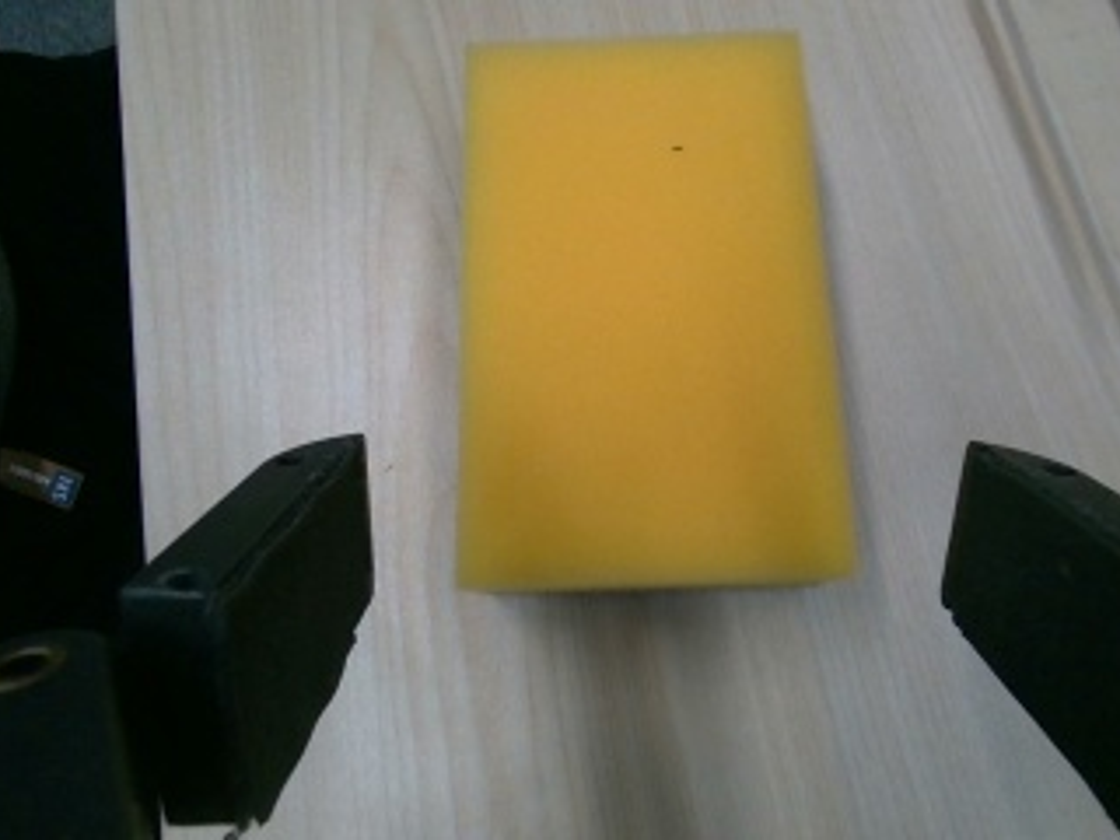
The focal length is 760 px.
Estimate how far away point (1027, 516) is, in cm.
7.2
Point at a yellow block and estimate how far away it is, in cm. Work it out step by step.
Location: (652, 460)
Edge pixels: (463, 318), (827, 308)
Apparent span = √((827 - 463)² + (318 - 308)²) = 364 px
True span ≈ 6.7 cm
Depth = focal length × true span / apparent span = 760 × 6.7 / 364 = 14.0 cm
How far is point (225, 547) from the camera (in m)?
0.068
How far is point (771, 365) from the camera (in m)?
0.136
